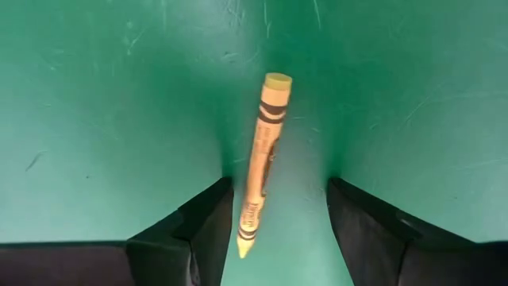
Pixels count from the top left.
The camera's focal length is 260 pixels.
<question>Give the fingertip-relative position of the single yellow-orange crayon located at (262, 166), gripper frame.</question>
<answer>left: 0.8 cm, up: 1.3 cm and back: 0.4 cm</answer>
